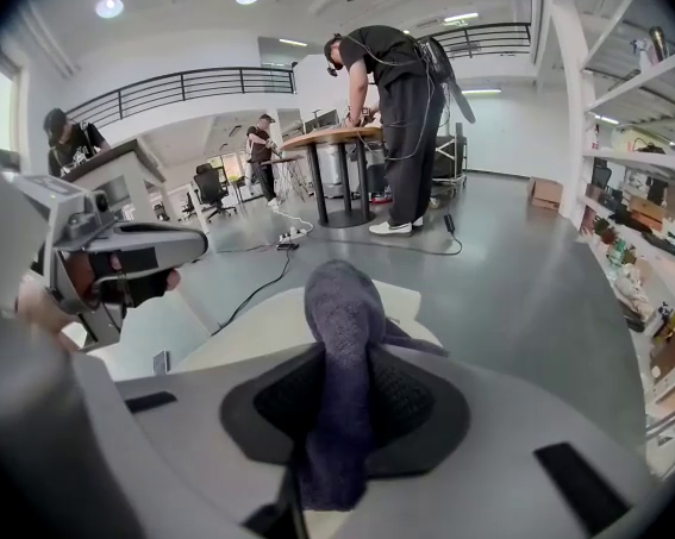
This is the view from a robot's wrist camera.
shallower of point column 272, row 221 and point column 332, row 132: Point column 332, row 132.
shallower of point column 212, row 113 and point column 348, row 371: Point column 348, row 371.
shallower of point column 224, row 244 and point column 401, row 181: Point column 401, row 181.
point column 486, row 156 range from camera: 3.2 metres.
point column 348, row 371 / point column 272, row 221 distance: 2.2 metres.
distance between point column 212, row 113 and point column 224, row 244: 4.0 metres.
